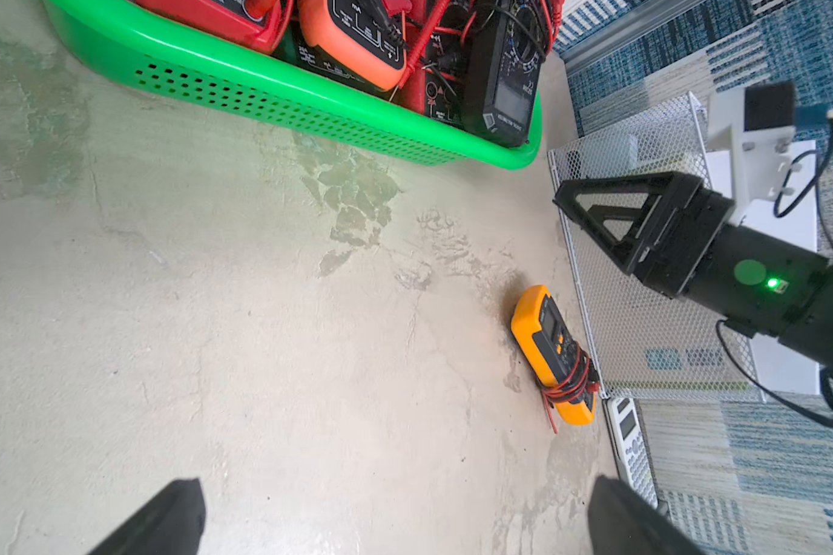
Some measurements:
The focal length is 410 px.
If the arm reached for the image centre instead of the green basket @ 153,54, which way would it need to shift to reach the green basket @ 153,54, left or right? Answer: left
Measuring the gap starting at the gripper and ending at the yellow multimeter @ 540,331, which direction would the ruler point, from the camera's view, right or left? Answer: right
